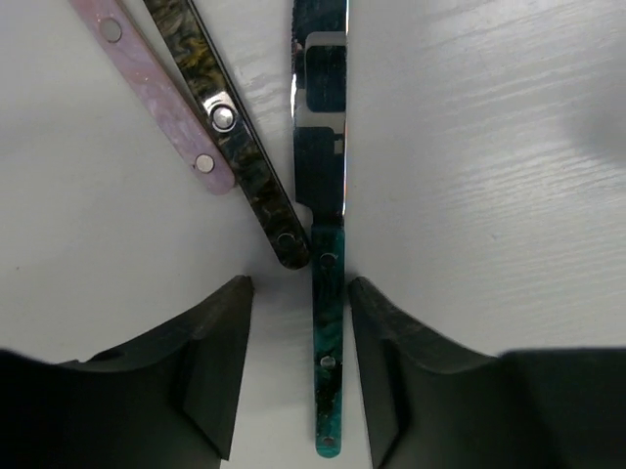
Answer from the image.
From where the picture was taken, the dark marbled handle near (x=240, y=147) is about 12 cm away.
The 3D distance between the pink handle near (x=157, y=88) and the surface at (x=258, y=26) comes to 4 cm.
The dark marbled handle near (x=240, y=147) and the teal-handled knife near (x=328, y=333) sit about 8 cm from each other.
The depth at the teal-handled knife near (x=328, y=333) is 15 cm.
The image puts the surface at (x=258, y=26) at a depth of 12 cm.
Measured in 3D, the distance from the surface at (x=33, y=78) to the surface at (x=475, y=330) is 19 cm.
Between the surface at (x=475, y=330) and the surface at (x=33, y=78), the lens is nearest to the surface at (x=33, y=78).
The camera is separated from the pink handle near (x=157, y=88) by 12 cm.
